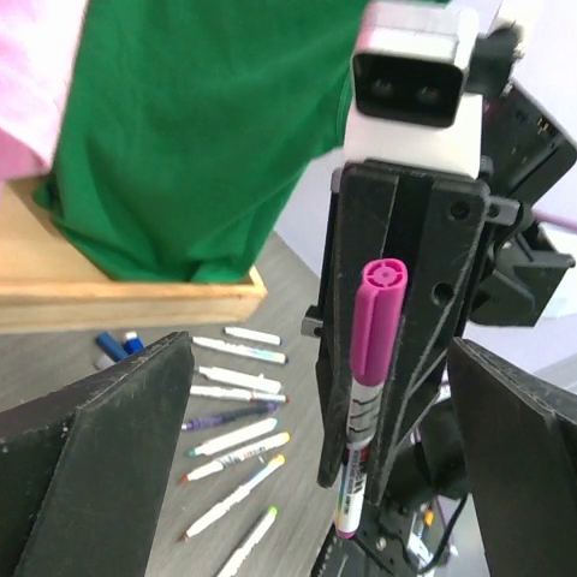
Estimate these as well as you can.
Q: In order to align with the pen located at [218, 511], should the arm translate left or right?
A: Left for the pen located at [218, 511].
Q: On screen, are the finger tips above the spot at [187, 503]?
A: Yes.
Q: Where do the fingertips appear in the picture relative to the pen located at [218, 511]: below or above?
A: In the picture, the fingertips are above the pen located at [218, 511].
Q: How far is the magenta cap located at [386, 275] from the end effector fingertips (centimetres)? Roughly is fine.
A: That's about 3 cm.
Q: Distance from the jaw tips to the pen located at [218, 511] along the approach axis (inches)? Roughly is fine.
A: Close to 1 in.
